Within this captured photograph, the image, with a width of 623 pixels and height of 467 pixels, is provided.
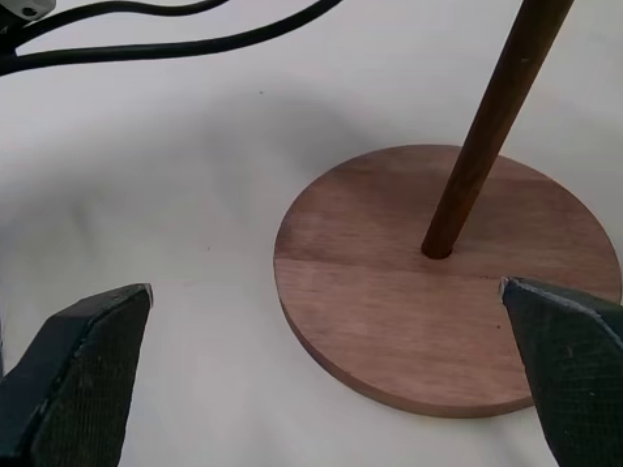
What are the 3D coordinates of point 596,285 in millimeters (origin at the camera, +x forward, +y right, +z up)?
(204, 109, -20)

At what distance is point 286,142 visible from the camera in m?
0.293

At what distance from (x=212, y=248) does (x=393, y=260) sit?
86mm

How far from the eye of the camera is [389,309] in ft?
0.661

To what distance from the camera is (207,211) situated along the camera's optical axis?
0.855 feet

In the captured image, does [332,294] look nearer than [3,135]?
Yes

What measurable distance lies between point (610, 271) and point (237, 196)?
6.68 inches

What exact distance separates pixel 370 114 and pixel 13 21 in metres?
0.186

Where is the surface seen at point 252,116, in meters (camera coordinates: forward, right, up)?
(0.313, -0.036, 0.071)

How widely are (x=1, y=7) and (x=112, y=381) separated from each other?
183 mm

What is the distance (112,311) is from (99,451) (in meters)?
0.021

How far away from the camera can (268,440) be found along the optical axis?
18.1 cm

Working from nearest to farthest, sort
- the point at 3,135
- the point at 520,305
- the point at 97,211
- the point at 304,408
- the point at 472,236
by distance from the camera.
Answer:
the point at 520,305 < the point at 304,408 < the point at 472,236 < the point at 97,211 < the point at 3,135

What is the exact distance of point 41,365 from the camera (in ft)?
0.207

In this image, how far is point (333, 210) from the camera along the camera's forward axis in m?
0.238

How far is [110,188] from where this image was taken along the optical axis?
0.918 feet

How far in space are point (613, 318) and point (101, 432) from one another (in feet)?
0.244

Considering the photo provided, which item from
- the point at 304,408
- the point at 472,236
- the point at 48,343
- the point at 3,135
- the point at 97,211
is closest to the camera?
the point at 48,343

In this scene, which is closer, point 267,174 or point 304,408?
point 304,408

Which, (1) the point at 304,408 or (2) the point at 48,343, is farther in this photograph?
(1) the point at 304,408

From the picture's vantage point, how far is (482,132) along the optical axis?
0.168 meters

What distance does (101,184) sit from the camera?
11.11 inches

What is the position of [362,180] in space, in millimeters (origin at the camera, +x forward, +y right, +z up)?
(250, 24, 25)
